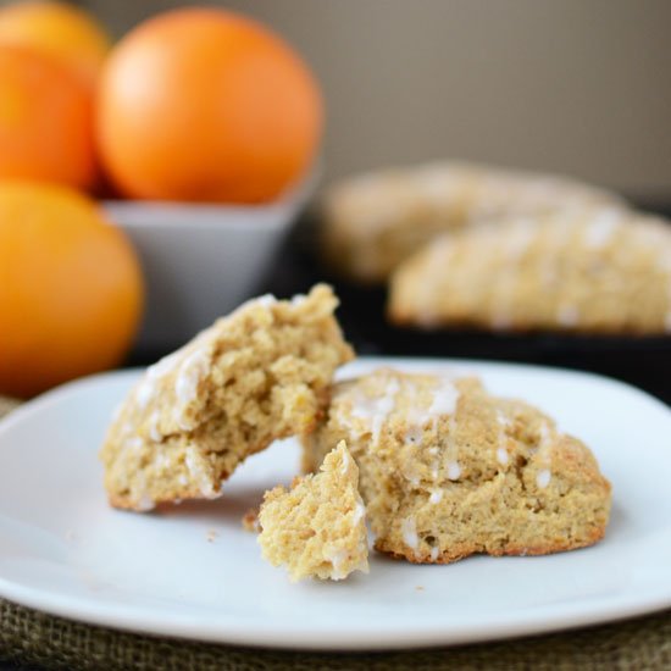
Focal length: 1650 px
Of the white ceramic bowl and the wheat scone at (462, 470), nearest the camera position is the wheat scone.
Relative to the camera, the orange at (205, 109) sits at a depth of 22 inches.
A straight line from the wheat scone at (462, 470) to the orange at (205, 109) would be 8 inches long.
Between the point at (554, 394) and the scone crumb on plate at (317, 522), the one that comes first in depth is the scone crumb on plate at (317, 522).
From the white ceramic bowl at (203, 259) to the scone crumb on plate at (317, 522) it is 8 inches.
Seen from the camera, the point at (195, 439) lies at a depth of 16 inches.
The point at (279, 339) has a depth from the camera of 16 inches.
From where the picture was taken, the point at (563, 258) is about 21 inches away.
